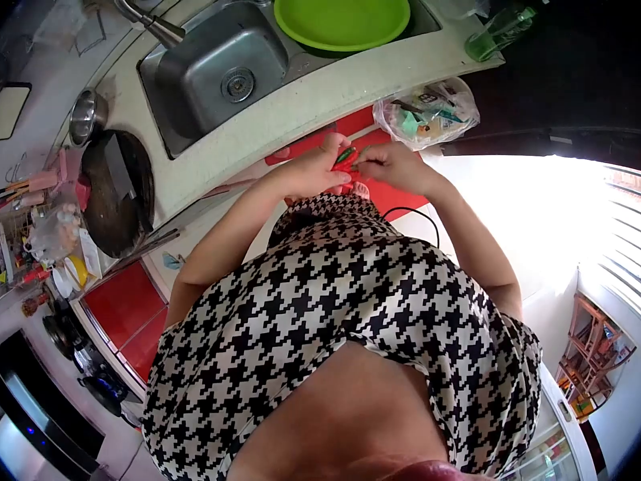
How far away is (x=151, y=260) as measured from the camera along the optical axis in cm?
135.4

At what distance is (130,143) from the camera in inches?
17.34

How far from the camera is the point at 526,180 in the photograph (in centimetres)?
139.4

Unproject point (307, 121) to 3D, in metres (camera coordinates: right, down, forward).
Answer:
(-0.024, -0.235, 0.445)

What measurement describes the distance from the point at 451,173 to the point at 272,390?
1.872 metres

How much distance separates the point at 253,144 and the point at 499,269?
0.492 meters

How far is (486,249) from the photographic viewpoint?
0.279 m

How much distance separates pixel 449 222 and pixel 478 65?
0.418 m

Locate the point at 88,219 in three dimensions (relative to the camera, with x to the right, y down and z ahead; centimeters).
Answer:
(-72.2, -7.0, 50.6)

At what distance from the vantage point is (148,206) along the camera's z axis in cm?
48.9

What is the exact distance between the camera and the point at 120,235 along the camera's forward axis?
49.7cm

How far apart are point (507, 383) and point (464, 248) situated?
20.3cm

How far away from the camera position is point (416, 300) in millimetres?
185

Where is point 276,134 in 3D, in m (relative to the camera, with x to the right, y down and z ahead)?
(-0.086, -0.213, 0.457)

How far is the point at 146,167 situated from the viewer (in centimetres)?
46.3

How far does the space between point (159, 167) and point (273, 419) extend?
0.591m

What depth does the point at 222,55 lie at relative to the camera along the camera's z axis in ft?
1.800
